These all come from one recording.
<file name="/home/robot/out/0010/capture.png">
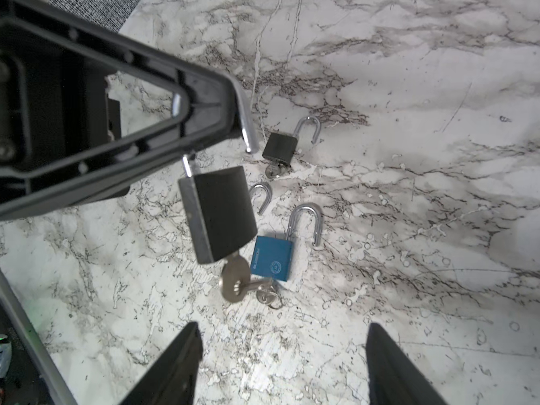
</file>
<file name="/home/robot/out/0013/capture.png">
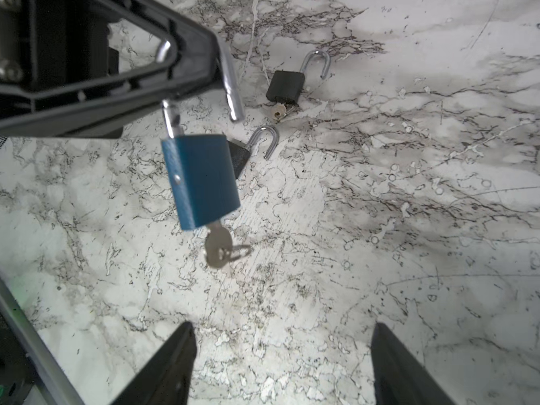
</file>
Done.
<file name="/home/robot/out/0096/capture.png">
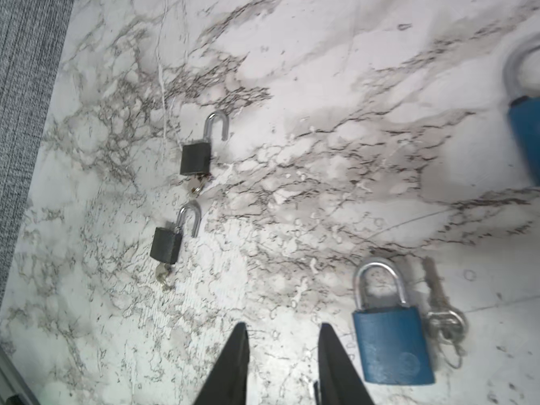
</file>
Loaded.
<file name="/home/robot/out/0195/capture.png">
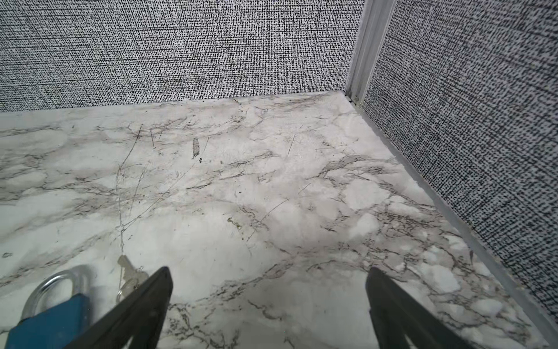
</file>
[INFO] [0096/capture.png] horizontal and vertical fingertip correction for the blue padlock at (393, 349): Right: 6.0cm, down: 5.3cm
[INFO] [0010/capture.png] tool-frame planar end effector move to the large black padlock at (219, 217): Left: 2.1cm, up: 3.7cm
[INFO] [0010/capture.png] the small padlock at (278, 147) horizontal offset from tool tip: Left: 0.4cm
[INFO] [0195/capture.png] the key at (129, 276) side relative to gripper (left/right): Left
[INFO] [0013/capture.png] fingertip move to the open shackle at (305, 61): Right: 2.4cm, up: 6.9cm, forward: 22.8cm
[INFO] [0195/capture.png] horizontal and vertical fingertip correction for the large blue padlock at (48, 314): Left: 15.9cm, down: 6.5cm
